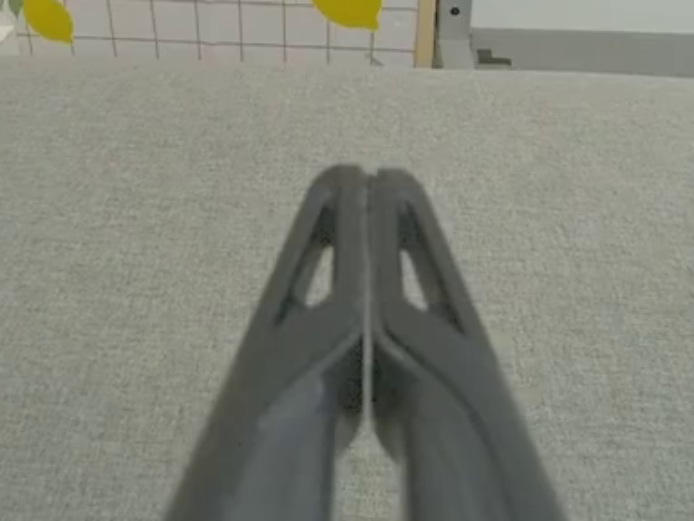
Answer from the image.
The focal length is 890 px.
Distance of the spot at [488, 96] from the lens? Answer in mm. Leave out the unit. 434
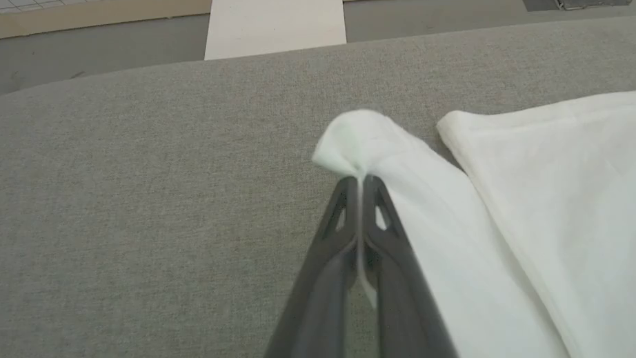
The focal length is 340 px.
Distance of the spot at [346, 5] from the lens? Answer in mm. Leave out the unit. 748
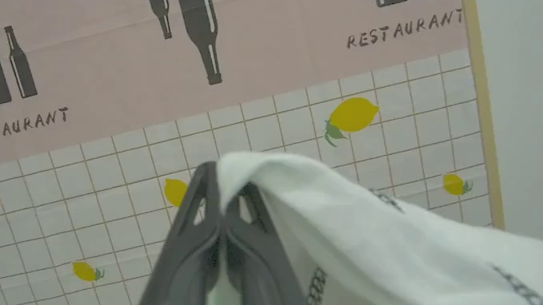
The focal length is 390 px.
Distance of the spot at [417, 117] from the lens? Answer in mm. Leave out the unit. 632
